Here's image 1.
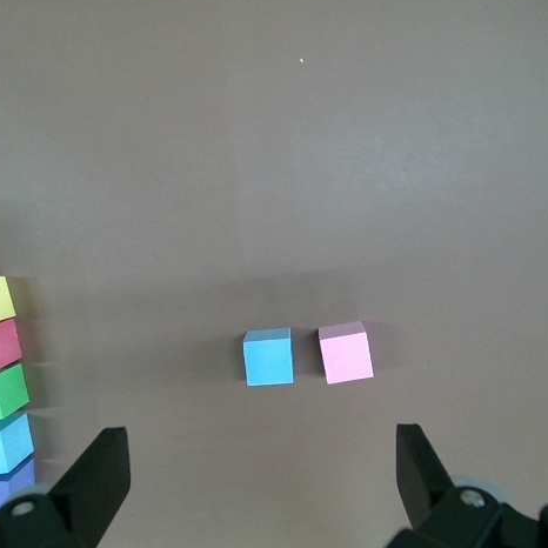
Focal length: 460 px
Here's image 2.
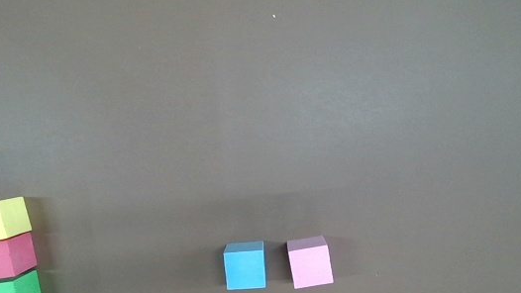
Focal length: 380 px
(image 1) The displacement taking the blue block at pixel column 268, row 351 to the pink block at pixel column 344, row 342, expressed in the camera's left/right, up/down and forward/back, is 0.096 meters to the right, 0.012 meters up and 0.006 meters back.
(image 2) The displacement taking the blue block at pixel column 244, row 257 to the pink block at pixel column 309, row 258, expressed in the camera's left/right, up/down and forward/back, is 0.099 meters to the right, 0.001 meters down and 0.005 meters back.
